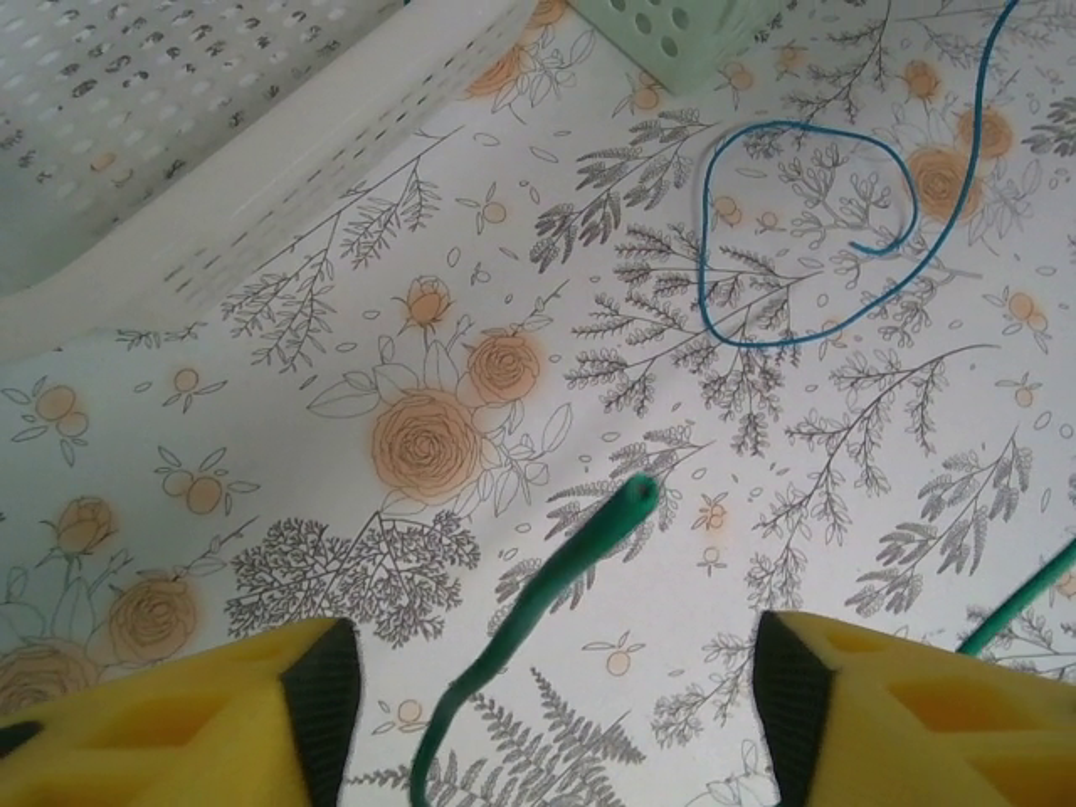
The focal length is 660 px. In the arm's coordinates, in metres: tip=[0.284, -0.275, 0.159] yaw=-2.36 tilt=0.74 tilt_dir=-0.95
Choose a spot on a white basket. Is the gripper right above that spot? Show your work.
White basket: pixel (125, 96)
Spot straight below the gripper: (497, 614)
Gap right in the image: about -0.147 m
Gap up in the image: about 0.192 m
Image right, in the arm's axes = (cos(yaw), sin(yaw)) = (cos(-2.36), sin(-2.36)) = (-0.710, -0.704)
Image up, in the arm's axes = (-sin(yaw), cos(yaw)) = (0.704, -0.710)
Move = gap right * image right + gap up * image up = -0.147 * (-0.710, -0.704) + 0.192 * (0.704, -0.710) = (0.240, -0.033) m
New position = tip + move = (0.284, -0.275) + (0.240, -0.033) = (0.524, -0.308) m
Length of the move = sqrt(0.240^2 + (-0.033)^2) = 0.242 m
Lined up (within 0.02 m)? 0.242 >= 0.02, so no
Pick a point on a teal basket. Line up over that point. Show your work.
Teal basket: pixel (681, 41)
Spot straight below the gripper: (497, 614)
Gap right in the image: about 0.070 m
Gap up in the image: about 0.218 m
Image right, in the arm's axes = (cos(yaw), sin(yaw)) = (cos(-2.36), sin(-2.36)) = (-0.710, -0.704)
Image up, in the arm's axes = (-sin(yaw), cos(yaw)) = (0.704, -0.710)
Move = gap right * image right + gap up * image up = 0.070 * (-0.710, -0.704) + 0.218 * (0.704, -0.710) = (0.104, -0.204) m
New position = tip + move = (0.284, -0.275) + (0.104, -0.204) = (0.388, -0.479) m
Length of the move = sqrt(0.104^2 + (-0.204)^2) = 0.229 m
Already lined up (within 0.02 m)? 0.229 >= 0.02, so no
